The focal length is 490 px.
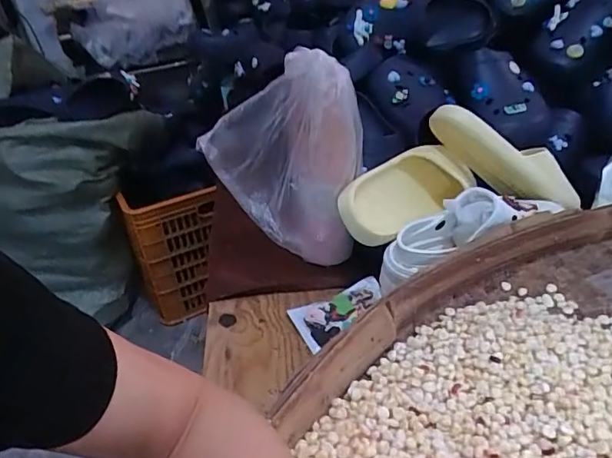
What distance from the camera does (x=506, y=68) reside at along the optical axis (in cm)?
77.1

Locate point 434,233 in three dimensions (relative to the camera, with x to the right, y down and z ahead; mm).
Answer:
(154, 6, 588)

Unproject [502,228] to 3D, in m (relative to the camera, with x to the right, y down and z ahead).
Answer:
(0.209, 0.000, 0.524)

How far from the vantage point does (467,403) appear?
40.7 cm

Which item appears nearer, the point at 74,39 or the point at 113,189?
the point at 113,189

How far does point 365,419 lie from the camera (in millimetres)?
397

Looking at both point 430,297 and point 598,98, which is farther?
point 598,98

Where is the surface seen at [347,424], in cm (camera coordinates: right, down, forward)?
(3.4, 15.7, 39.4)

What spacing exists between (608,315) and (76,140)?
1.09 m

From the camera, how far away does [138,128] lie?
1.20 m

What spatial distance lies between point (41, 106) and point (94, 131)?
0.451 feet

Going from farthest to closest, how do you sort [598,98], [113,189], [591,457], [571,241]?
[113,189] → [598,98] → [571,241] → [591,457]

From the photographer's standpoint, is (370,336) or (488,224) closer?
(370,336)

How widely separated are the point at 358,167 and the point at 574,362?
291 millimetres

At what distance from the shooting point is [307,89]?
0.51m

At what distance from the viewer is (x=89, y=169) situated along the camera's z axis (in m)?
1.15

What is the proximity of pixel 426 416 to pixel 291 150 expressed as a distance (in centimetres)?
32.0

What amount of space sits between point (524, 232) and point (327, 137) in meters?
0.24

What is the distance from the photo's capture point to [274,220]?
0.60 metres

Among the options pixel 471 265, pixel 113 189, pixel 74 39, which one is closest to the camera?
pixel 471 265

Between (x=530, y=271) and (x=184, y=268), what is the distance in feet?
3.25

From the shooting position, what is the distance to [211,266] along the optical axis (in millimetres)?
649

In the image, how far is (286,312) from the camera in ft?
1.86
